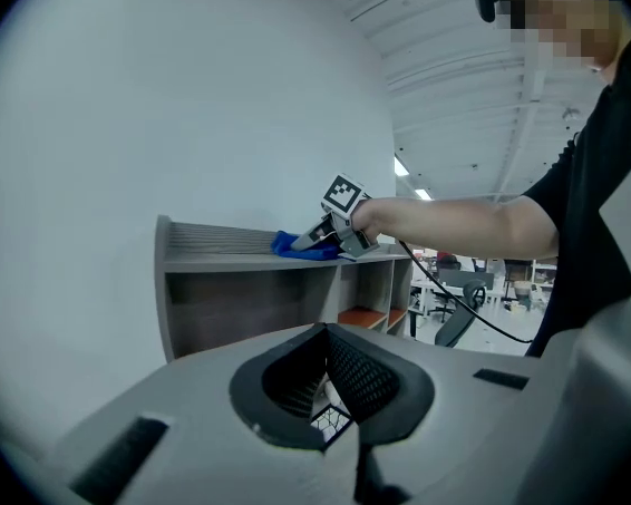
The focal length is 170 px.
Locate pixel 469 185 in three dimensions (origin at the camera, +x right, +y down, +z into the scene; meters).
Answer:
(3.632, -1.534, 2.903)

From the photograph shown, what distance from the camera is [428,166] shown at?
8.575 feet

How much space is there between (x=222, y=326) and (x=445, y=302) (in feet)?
12.689

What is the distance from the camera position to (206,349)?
0.301 meters

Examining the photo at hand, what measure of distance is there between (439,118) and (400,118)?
1.704ft

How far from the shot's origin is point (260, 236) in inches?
14.25

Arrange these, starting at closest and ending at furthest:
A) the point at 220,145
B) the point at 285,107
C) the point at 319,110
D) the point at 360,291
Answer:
the point at 220,145, the point at 285,107, the point at 319,110, the point at 360,291

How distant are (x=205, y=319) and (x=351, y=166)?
66.1cm

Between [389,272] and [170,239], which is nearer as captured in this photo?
[170,239]

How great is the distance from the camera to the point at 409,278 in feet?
2.475

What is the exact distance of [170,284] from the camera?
0.255 m

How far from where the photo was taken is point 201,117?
25.1 cm

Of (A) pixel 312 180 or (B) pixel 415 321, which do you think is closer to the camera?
(A) pixel 312 180

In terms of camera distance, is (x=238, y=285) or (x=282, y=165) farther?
(x=282, y=165)

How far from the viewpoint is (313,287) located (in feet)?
1.372

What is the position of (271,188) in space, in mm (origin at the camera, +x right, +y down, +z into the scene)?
(-108, -153, 386)

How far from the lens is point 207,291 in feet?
1.001

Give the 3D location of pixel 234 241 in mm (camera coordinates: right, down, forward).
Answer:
(-163, -21, 323)

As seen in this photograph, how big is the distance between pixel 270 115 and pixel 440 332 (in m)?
1.732

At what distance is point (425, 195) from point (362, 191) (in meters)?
4.104

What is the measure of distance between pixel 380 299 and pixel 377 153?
69.4cm

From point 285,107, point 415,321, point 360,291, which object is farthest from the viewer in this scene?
point 415,321

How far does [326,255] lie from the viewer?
337 millimetres
